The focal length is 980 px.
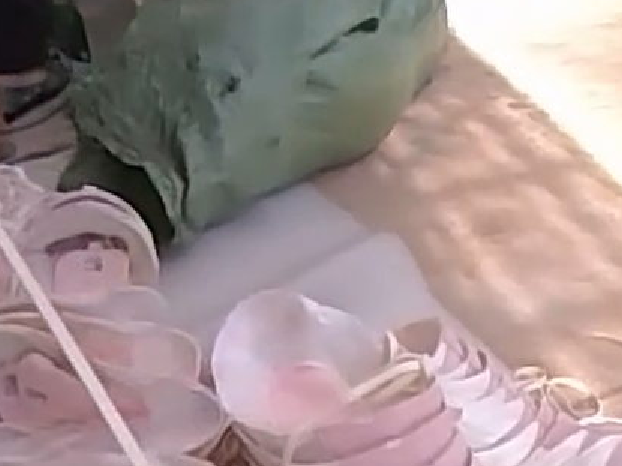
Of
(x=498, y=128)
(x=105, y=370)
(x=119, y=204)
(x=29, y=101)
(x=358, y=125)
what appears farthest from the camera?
(x=29, y=101)

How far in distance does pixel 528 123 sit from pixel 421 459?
96.6 centimetres

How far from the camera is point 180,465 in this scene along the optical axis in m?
0.786

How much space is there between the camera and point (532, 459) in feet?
2.847

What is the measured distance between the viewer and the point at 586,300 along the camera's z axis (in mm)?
1236

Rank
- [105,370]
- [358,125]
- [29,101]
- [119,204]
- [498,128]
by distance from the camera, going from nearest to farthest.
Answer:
1. [105,370]
2. [119,204]
3. [358,125]
4. [498,128]
5. [29,101]

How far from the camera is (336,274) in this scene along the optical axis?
1276 millimetres

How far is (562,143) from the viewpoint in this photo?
1526 mm

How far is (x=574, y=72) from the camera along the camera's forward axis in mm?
1774

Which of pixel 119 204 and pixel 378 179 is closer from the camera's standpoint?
pixel 119 204

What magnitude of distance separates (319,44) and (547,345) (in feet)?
1.680

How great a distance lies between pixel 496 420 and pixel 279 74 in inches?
24.55

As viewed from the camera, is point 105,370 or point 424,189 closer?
point 105,370

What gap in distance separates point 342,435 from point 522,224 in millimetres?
694

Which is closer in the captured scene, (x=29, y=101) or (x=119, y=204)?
(x=119, y=204)

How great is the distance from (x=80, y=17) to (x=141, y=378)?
1.046 m

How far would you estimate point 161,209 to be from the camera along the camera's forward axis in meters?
1.301

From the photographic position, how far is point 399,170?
1506 mm

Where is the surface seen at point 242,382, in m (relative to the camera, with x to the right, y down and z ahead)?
(-0.056, 0.127, 0.864)

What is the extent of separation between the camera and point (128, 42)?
140.7 centimetres

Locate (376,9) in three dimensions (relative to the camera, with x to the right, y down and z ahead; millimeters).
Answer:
(100, -332, 1438)

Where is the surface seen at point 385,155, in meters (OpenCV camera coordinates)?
(0.123, -0.126, 1.560)

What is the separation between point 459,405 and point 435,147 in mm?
766
